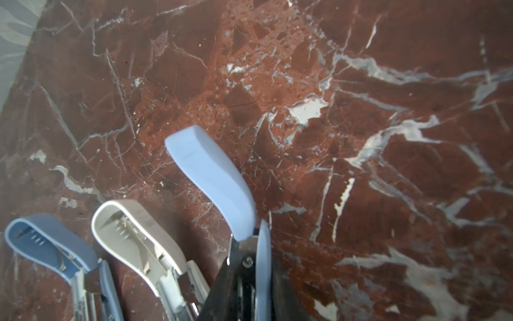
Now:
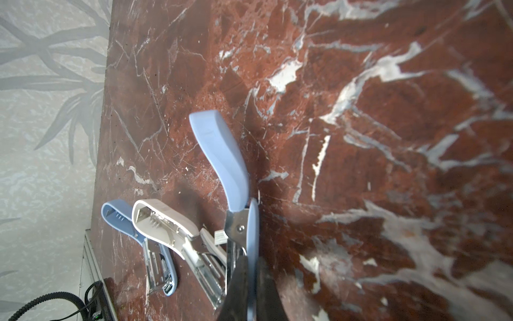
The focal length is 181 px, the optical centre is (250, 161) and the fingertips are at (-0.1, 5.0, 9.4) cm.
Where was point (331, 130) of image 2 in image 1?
[356, 173]
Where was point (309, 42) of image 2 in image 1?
[336, 86]
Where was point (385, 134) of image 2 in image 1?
[409, 187]
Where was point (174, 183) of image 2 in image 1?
[137, 199]
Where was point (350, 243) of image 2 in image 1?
[373, 288]
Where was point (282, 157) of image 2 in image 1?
[299, 191]
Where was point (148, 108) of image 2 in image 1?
[106, 97]
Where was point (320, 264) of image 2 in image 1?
[338, 311]
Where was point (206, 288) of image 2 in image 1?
out of view
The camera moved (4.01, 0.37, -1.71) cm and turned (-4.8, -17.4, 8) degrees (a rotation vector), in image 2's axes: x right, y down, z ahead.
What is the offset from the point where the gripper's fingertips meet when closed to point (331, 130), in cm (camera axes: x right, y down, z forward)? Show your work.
In image 1: (356, 173)
Lens distortion: small
With the camera's turn undone = (356, 173) rotated by (4.8, 17.4, -8) degrees = (449, 135)
Shift in x = 449 − 331 = 118 px
Pixels from centre = 449 − 250 = 199 px
Depth = (focal length × move right − pixels from centre × move ahead) / shift = (181 × 4.01 − 199 × (-1.71)) / 118 = (725.81 − (-340.29)) / 118 = 1066.1 / 118 = 9.0 cm
Right of the camera = (x − centre x) × depth / focal length = (331 − 250) × 9.0 / 181 = 4.0 cm
Down from the camera = (y − centre y) × depth / focal length = (130 − 161) × 9.0 / 181 = -1.5 cm
From the fingertips = (right, down, depth) − fingertips = (4.0, -1.5, 9.0) − (-0.1, 5.0, 9.4) = (4.1, -6.5, -0.4) cm
Would the fingertips close on that exact spot? no
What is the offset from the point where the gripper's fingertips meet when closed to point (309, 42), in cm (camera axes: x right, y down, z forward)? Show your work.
In image 1: (336, 86)
Lens distortion: small
With the camera's turn undone = (336, 86) rotated by (4.8, 17.4, -8) degrees = (407, 29)
Shift in x = 407 − 309 = 98 px
Pixels from centre = 407 − 250 = 157 px
Depth = (focal length × move right − pixels from centre × move ahead) / shift = (181 × 4.01 − 157 × (-1.71)) / 98 = (725.81 − (-268.47)) / 98 = 994.28 / 98 = 10.1 cm
Right of the camera ≈ 3.3 cm
Down from the camera ≈ -6.2 cm
From the fingertips = (right, down, depth) − fingertips = (3.3, -6.2, 10.1) − (-0.1, 5.0, 9.4) = (3.4, -11.2, 0.7) cm
Would the fingertips close on that exact spot? no
